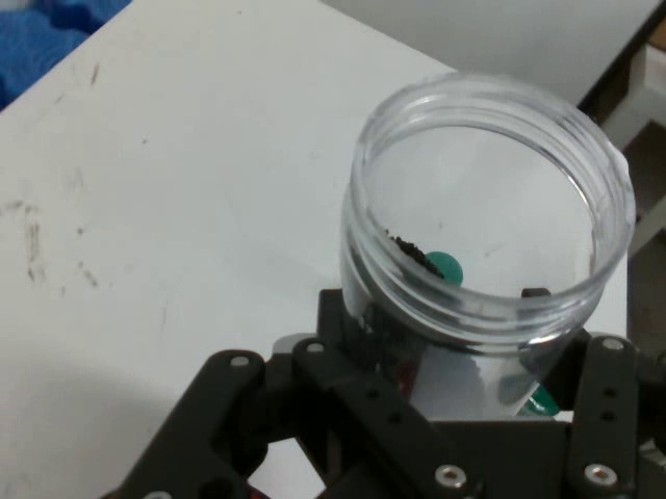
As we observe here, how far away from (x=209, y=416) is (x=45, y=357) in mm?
355

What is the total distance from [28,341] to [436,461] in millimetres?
402

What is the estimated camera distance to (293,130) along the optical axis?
2.068 feet

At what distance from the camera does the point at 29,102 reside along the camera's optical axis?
0.556 metres

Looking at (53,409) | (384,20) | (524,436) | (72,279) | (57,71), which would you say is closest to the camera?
(524,436)

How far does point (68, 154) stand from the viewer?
1.750 feet

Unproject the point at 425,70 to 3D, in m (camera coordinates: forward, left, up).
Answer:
(0.762, -0.110, 0.216)

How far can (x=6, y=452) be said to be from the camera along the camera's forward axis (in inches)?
15.24

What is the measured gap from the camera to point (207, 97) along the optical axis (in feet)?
2.045

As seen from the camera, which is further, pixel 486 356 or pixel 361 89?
pixel 361 89

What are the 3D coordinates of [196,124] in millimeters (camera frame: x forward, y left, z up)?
(597, 130, 118)

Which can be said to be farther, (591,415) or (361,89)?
(361,89)

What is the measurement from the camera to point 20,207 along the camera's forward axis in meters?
0.490

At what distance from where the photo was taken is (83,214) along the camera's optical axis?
503mm

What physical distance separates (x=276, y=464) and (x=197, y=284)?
152mm

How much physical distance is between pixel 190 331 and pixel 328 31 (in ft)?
1.427

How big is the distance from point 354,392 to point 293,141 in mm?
521

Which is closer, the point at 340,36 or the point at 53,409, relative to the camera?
the point at 53,409

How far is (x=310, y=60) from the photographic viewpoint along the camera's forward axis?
2.314ft

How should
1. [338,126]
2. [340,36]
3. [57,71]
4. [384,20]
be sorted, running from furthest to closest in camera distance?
[384,20], [340,36], [338,126], [57,71]

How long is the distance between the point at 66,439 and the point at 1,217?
0.184 meters

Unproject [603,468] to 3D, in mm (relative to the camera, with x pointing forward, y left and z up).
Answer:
(99, -42, -34)

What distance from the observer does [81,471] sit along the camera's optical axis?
39.4 centimetres
